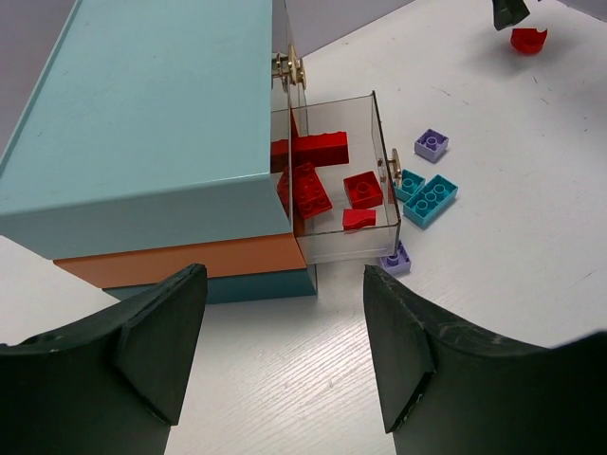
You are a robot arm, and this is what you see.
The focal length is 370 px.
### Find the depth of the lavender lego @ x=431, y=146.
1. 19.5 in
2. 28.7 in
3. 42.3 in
1

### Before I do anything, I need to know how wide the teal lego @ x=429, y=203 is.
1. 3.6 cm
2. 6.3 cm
1

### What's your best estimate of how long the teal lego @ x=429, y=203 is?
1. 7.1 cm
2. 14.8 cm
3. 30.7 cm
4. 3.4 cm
1

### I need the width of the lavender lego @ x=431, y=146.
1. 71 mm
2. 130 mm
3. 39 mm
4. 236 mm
3

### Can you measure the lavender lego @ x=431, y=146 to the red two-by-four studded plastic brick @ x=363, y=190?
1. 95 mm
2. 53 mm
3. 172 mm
3

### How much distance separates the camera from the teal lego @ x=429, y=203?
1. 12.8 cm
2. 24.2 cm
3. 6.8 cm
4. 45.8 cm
4

